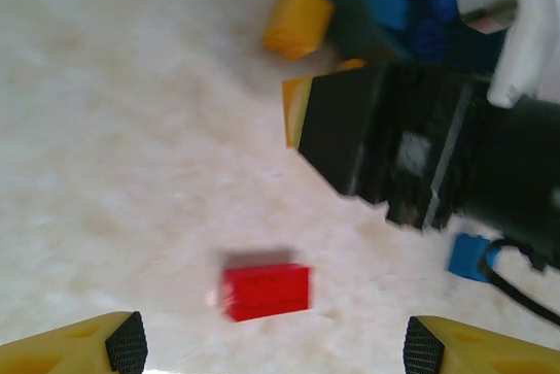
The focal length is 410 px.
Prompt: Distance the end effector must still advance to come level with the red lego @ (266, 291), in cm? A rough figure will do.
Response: 15

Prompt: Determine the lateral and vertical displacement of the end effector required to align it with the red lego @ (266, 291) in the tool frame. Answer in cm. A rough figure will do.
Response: 1 to the left, 12 down

